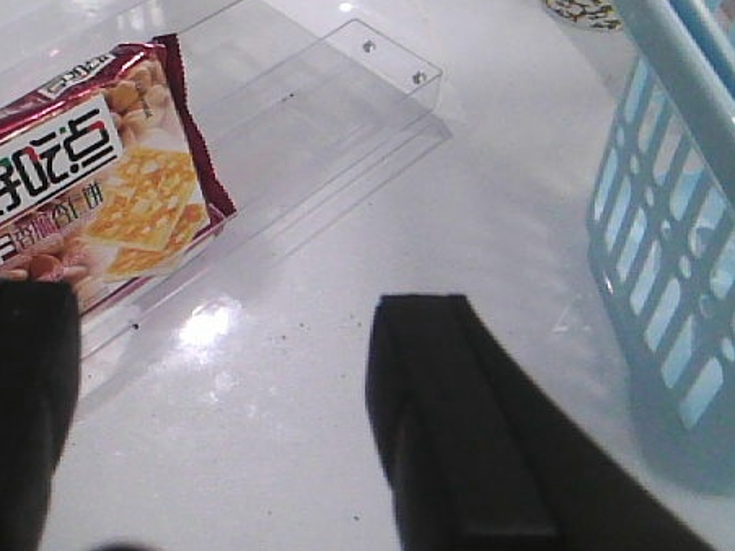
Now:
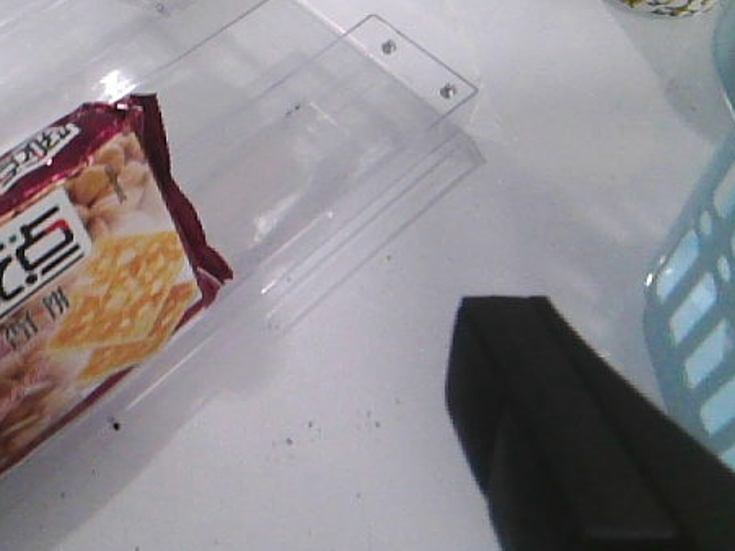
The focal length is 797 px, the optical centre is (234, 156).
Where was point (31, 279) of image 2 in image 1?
[74, 168]
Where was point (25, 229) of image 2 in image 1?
[72, 123]
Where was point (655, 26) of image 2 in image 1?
[597, 38]
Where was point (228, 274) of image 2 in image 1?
[233, 210]
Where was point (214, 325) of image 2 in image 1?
[220, 252]
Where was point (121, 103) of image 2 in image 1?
[148, 43]
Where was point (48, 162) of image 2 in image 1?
[90, 77]
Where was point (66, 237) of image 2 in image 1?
[103, 137]
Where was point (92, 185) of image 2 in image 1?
[124, 97]
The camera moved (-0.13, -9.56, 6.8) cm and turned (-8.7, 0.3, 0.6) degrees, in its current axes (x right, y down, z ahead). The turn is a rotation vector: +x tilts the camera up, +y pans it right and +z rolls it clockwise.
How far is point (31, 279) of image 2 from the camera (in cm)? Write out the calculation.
Match in image 1: (74, 168)
Lens distortion: small
Corrected for the turn = (74, 168) rotated by (8.7, -0.3, -0.6) degrees = (68, 48)
Disparity in y = 48 - 279 = -231 px
Pixels from centre = 48 - 156 = -108 px
Depth = (focal length * move down - pixels from centre * move ahead) / disparity = (797 * (-9.56) - (-108) * 6.8) / (-231) = (-7619.32 - (-734.4)) / (-231) = -6884.92 / (-231) = 29.8 cm
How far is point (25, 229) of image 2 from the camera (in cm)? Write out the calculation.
Match in image 1: (72, 123)
Lens distortion: small
Corrected for the turn = (72, 123) rotated by (8.7, -0.3, -0.6) degrees = (64, 2)
Disparity in y = 2 - 229 = -227 px
Pixels from centre = 2 - 156 = -154 px
Depth = (focal length * move down - pixels from centre * move ahead) / disparity = (797 * (-9.56) - (-154) * 6.8) / (-227) = (-7619.32 - (-1047.2)) / (-227) = -6572.12 / (-227) = 29.0 cm
